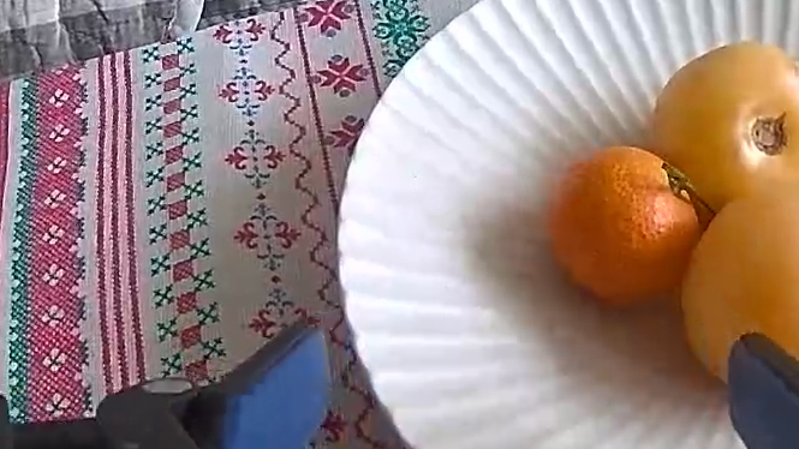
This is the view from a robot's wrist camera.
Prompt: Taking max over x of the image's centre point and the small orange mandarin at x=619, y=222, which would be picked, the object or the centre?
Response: The object

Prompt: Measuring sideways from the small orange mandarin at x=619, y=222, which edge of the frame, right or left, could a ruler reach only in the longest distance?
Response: Left

